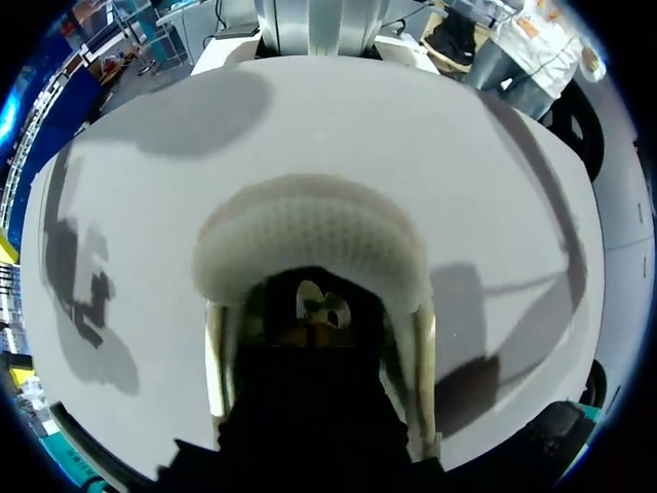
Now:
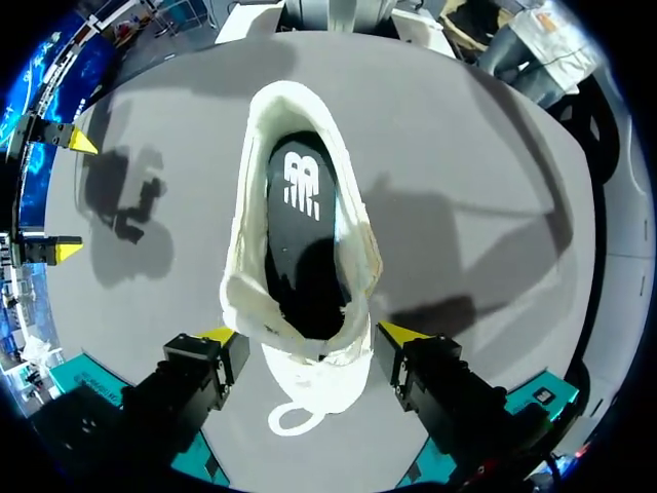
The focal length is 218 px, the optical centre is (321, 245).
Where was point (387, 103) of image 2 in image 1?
[408, 154]
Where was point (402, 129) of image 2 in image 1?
[433, 195]
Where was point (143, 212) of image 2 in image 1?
[97, 313]
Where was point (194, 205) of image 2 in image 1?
[149, 323]
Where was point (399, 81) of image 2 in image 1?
[417, 119]
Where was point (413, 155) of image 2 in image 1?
[449, 234]
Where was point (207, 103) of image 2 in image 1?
[154, 165]
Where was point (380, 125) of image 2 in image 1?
[403, 193]
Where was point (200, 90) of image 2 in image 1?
[148, 146]
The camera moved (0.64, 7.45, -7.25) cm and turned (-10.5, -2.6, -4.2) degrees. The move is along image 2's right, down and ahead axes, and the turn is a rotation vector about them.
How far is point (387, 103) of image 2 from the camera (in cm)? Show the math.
Match in image 1: (408, 154)
Lens distortion: too large to triangulate
Depth ~ 21.4 cm
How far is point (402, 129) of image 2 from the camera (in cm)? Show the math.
Match in image 1: (433, 195)
Lens distortion: too large to triangulate
Depth ~ 21.6 cm
